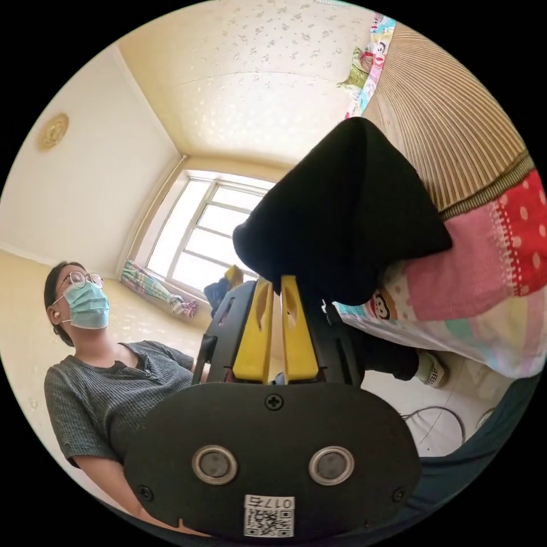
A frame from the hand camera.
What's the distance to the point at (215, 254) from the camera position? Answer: Its depth is about 214 cm.
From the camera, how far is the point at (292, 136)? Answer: Approximately 145 cm.
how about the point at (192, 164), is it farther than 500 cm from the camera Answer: No.
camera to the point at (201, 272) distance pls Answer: The camera is 211 cm from the point at (201, 272).
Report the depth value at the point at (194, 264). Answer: Maybe 214 cm.
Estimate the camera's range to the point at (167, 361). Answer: I'd say 37 cm.
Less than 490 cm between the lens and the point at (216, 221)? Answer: Yes.
